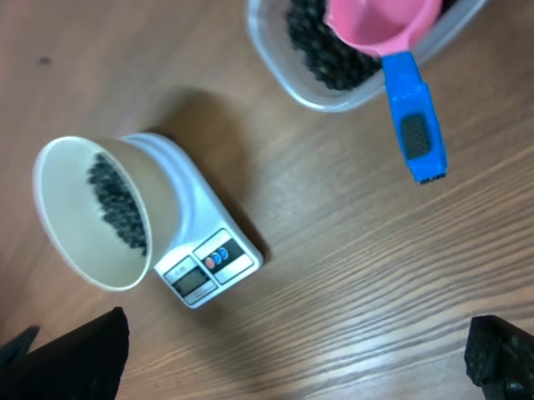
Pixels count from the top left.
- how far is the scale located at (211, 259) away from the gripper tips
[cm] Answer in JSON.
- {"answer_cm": 35.5}
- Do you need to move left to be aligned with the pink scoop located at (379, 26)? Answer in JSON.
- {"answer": false}
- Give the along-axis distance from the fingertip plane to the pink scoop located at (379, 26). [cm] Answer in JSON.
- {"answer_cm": 20.6}
